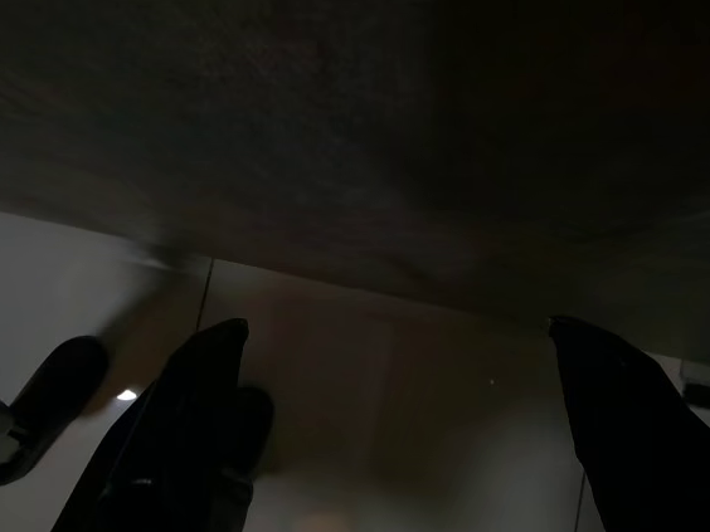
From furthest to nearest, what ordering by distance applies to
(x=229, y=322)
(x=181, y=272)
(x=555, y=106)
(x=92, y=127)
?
(x=181, y=272) → (x=92, y=127) → (x=229, y=322) → (x=555, y=106)

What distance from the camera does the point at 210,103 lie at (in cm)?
12.9

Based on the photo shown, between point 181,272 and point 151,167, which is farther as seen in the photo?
point 181,272

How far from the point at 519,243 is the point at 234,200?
116 millimetres

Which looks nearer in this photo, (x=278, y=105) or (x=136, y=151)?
(x=278, y=105)

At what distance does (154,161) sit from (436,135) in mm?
116

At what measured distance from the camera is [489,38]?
8.9 cm

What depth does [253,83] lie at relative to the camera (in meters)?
0.112

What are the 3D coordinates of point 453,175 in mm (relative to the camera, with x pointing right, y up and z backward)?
(27, 25, -137)

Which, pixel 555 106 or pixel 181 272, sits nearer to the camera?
pixel 555 106

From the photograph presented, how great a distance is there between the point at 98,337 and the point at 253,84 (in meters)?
0.623

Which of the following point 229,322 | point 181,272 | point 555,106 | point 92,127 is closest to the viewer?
point 555,106

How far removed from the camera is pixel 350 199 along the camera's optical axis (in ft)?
0.583

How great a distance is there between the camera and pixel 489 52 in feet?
0.305

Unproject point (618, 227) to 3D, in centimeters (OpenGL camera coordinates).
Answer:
(7.7, 1.2, -14.9)

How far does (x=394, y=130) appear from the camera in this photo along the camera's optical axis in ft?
0.392

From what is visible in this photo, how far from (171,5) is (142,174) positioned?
0.423ft

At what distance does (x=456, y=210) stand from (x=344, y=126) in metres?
0.056

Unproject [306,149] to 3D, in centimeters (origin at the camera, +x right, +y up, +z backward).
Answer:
(-1.3, 3.3, -14.3)

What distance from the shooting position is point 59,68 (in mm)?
129

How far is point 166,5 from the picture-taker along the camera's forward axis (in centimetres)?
9.0

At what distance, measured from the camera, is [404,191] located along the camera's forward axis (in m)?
0.157

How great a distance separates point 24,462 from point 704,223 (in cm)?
66.4
